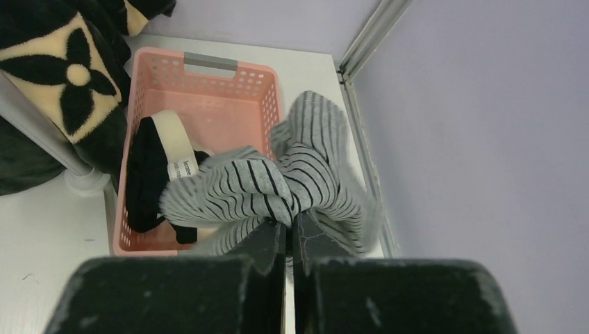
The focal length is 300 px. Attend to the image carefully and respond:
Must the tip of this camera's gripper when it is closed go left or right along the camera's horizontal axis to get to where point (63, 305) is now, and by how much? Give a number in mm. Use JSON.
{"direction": "left", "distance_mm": 22}

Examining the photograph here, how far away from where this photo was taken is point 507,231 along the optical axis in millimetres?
389

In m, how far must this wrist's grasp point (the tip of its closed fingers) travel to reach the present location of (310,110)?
0.048

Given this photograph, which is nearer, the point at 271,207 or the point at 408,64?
the point at 271,207

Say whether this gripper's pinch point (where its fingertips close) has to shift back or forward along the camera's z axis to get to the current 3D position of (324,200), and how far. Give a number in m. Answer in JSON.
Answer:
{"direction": "back", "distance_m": 0.019}

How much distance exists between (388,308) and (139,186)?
37.5cm

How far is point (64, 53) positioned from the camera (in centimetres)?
29.2

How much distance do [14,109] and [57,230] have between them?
20.5cm

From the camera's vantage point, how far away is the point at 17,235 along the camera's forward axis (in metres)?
0.365

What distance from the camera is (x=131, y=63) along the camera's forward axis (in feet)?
1.534

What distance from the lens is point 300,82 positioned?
1.996 ft

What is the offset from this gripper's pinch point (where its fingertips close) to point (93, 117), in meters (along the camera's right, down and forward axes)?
(-0.206, -0.069, 0.160)

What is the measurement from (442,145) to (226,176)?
0.445 metres

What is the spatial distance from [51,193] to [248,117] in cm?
30.4

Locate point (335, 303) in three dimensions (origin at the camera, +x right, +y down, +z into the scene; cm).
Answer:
(0.4, 1.4, 3.1)

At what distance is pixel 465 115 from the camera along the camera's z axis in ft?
1.445

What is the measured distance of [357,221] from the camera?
148 mm

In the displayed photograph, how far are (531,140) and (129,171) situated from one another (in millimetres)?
483

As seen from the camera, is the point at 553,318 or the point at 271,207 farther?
the point at 553,318

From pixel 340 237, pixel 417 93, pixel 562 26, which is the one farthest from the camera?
pixel 417 93

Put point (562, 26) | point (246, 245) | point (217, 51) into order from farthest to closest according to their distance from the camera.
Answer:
point (217, 51) → point (562, 26) → point (246, 245)

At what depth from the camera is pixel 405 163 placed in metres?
0.561

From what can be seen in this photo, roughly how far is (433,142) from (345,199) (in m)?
0.418

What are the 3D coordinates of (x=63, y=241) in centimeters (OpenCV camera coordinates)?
(-29.1, 9.3, 37.8)

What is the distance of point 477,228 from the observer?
42.8cm

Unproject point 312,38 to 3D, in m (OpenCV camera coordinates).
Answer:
(0.040, -0.270, 0.625)
